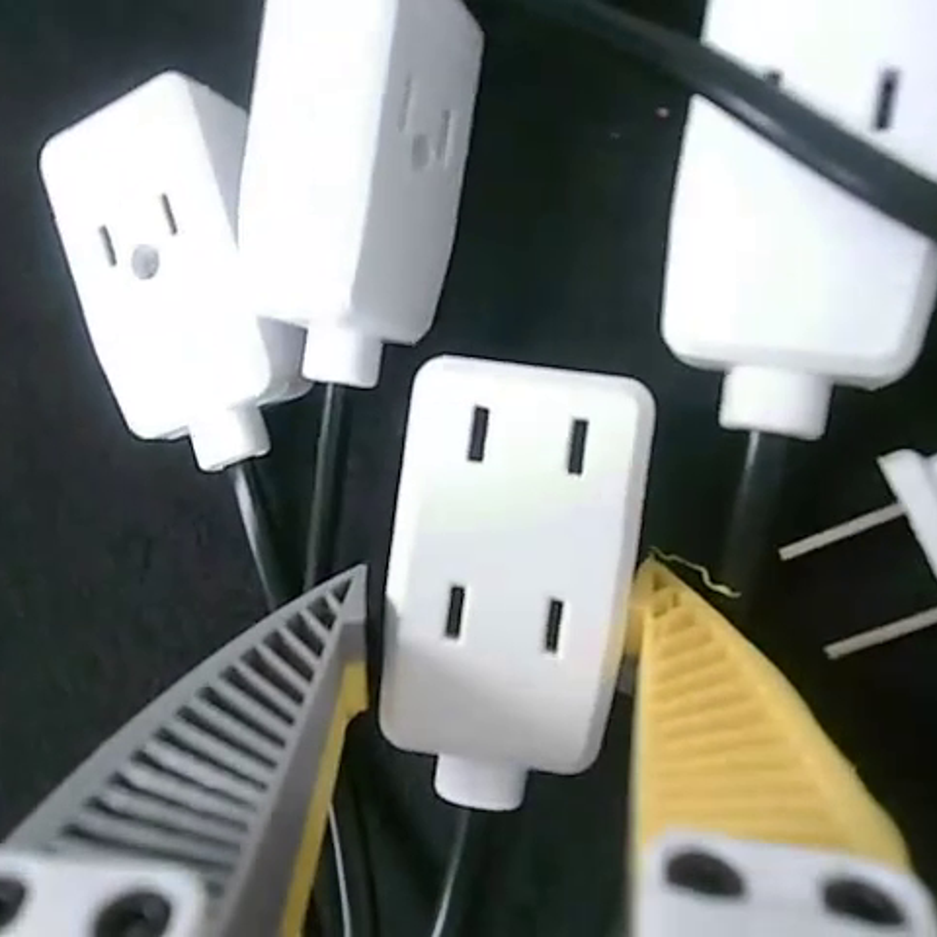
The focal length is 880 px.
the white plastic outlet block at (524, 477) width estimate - 2.9 cm
